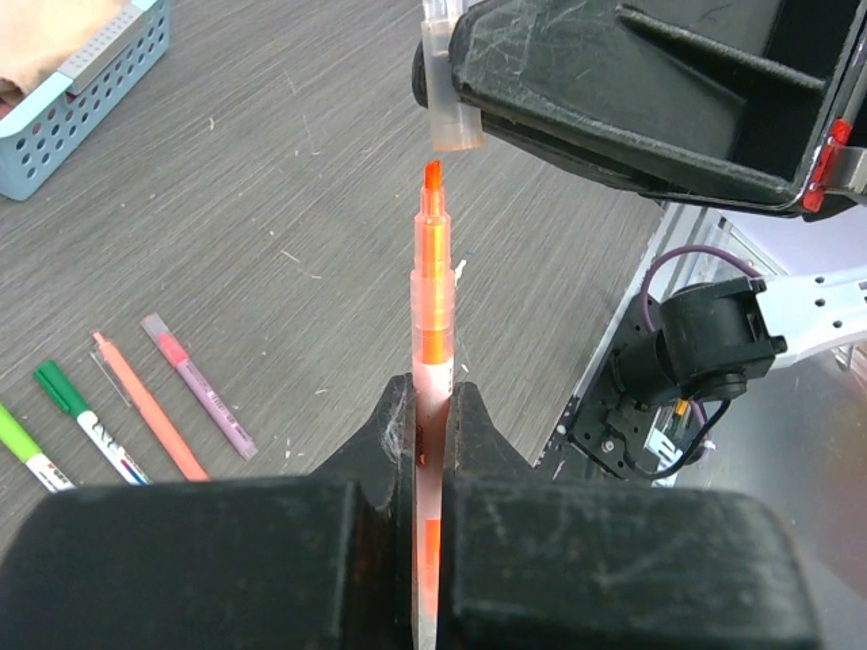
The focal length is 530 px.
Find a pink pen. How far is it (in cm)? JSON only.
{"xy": [176, 355], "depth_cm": 35.8}
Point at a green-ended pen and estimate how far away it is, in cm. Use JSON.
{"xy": [14, 434], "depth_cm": 30.4}
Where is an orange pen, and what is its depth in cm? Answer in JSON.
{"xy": [164, 429], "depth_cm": 33.8}
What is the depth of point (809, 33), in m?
0.111
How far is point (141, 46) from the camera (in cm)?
40.4
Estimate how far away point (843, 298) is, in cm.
36.7
